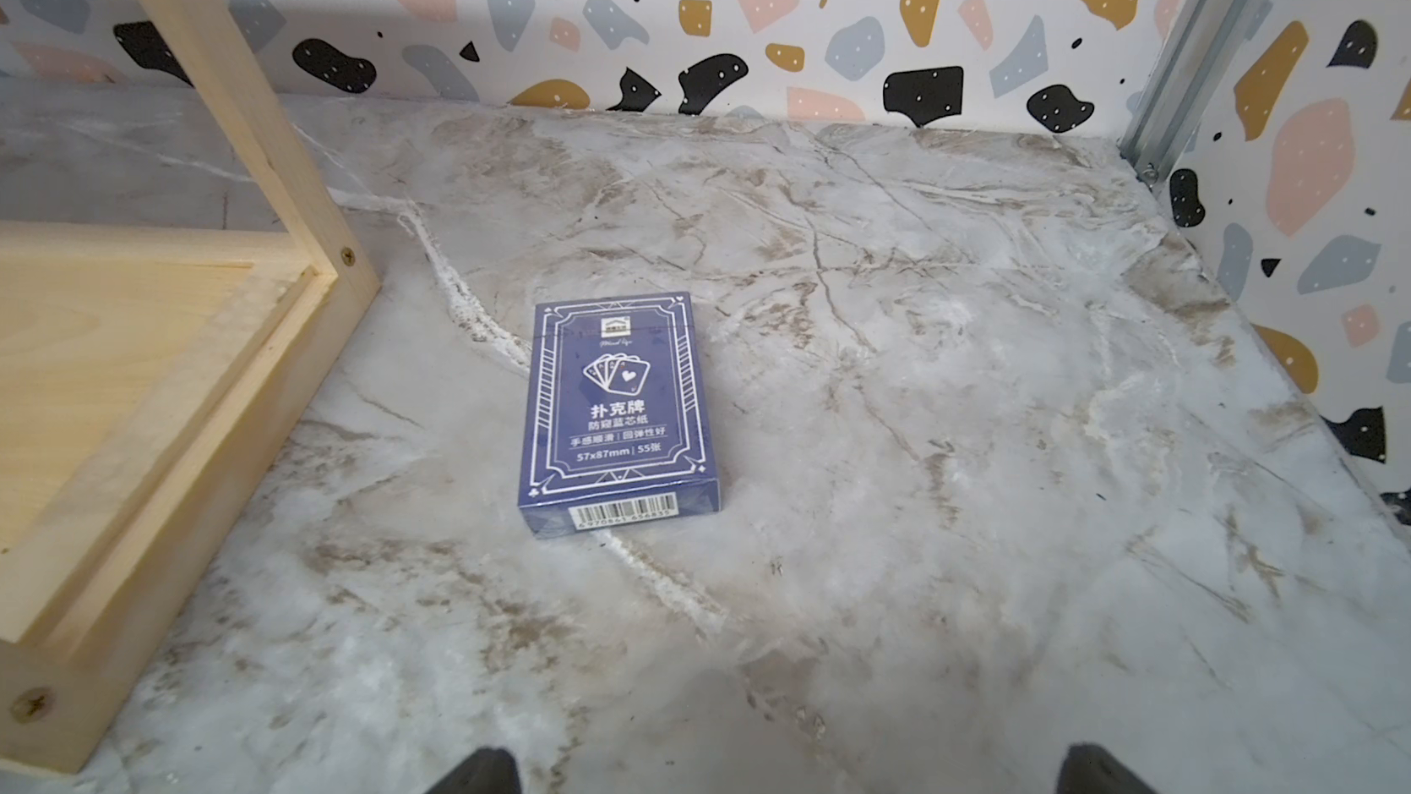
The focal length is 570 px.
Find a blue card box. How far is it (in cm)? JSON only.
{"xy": [620, 412], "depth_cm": 18.8}
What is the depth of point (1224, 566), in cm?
19.1
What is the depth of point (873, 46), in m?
0.378
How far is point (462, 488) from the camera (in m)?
0.191
